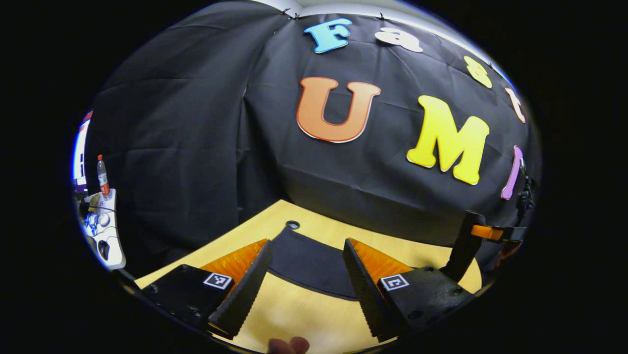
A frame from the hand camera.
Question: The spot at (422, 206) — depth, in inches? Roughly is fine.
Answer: 18

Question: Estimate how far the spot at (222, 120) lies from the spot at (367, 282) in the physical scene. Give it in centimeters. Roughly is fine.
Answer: 74

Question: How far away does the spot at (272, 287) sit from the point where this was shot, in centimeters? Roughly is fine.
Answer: 27

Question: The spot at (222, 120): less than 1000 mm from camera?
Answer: Yes

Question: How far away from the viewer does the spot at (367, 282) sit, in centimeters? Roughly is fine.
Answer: 7

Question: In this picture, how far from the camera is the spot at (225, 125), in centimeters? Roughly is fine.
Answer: 58

